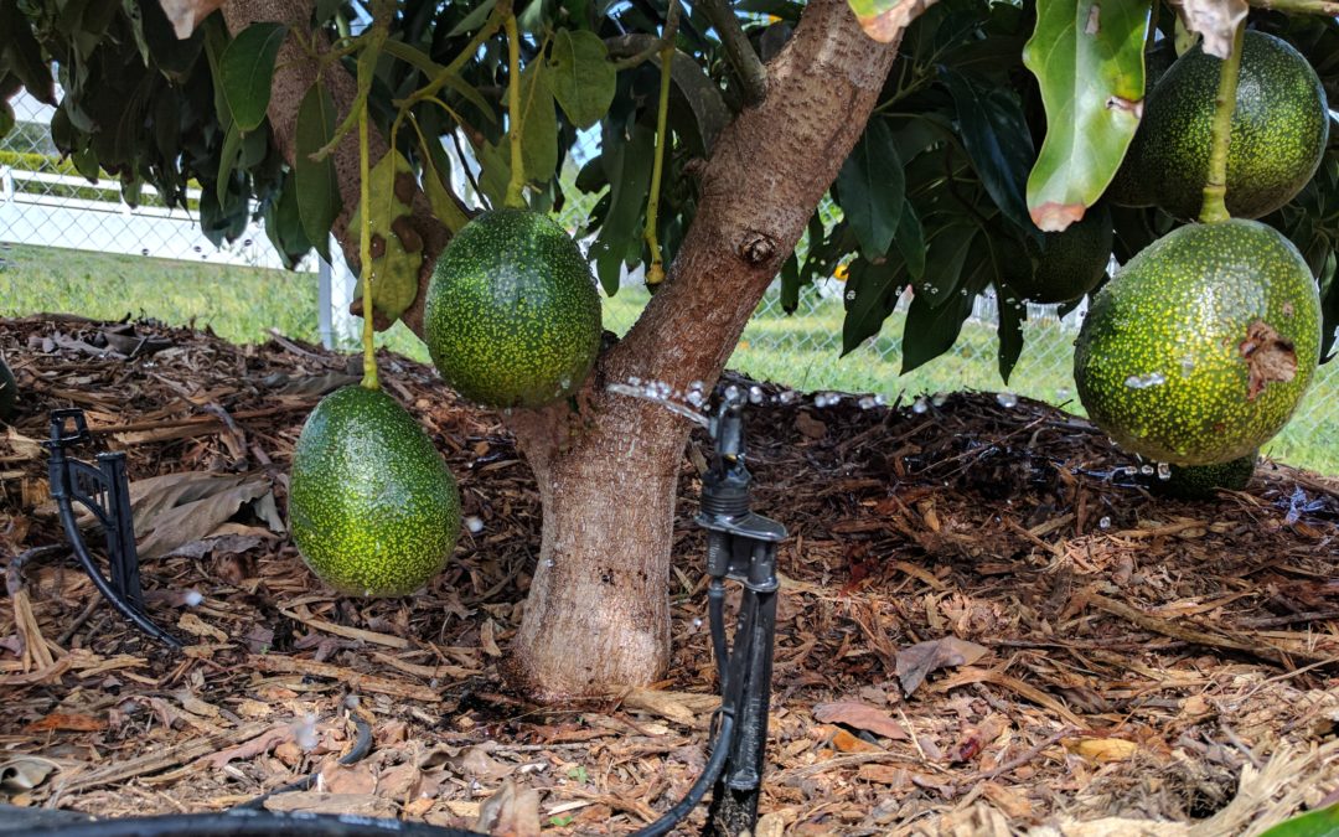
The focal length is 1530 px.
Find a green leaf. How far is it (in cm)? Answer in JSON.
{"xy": [316, 171], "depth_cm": 87.0}
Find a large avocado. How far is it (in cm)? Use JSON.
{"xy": [1200, 344], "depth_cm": 65.6}
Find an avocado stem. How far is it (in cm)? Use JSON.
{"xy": [366, 249], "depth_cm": 78.6}
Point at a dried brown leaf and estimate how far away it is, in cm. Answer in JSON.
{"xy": [859, 718], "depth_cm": 87.2}
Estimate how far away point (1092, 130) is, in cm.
62.5
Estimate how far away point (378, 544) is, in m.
0.758
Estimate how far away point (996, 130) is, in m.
0.930
